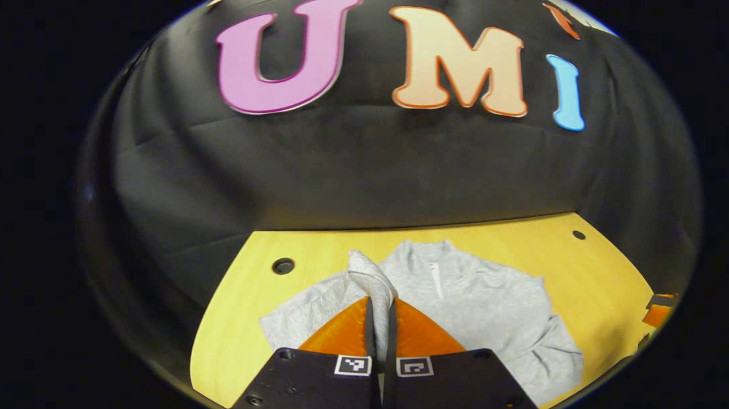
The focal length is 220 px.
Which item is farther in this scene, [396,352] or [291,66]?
[291,66]

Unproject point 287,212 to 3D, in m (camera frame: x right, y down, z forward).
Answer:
(-0.187, 0.022, 0.492)

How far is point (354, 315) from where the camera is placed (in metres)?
0.108

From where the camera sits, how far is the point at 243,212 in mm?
480

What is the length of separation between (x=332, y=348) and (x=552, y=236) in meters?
0.675

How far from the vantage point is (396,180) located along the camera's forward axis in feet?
1.499

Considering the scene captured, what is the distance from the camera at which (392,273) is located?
37.9cm

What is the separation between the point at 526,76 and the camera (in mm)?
307

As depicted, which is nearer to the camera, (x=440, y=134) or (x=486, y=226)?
(x=440, y=134)

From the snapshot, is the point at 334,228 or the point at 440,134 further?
the point at 334,228

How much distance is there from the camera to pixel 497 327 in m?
0.228

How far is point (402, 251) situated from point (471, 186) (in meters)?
0.243

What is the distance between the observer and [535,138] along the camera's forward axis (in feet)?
1.307

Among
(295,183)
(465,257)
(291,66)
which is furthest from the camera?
(295,183)

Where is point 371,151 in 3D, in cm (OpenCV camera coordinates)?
(1.3, -12.3, 41.8)

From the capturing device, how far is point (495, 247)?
44.0 cm

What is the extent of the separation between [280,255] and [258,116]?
1.136ft

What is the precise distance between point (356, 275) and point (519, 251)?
18.41 inches

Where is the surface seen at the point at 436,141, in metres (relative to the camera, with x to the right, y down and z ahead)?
(0.146, -0.152, 0.408)

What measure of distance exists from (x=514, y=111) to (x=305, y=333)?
2.142ft

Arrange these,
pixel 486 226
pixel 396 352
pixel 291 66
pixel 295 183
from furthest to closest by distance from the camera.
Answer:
pixel 486 226 → pixel 295 183 → pixel 291 66 → pixel 396 352

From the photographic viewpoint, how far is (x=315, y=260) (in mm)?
439

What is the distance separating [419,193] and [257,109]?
1.341 ft
